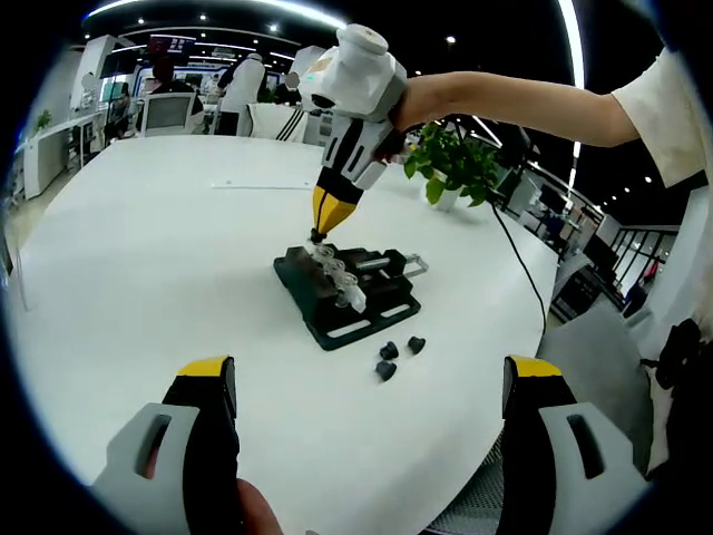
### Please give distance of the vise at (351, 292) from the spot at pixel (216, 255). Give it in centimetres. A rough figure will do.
I get 18 centimetres.

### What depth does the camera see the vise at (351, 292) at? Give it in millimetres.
Around 222 millimetres.

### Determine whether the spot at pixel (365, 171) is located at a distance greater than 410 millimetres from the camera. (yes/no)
No

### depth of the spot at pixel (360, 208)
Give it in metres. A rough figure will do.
I'd estimate 0.54 metres.

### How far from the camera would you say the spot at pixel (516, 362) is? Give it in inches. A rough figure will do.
I'd estimate 3 inches.

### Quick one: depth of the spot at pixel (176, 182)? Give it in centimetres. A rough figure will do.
It's about 36 centimetres away.

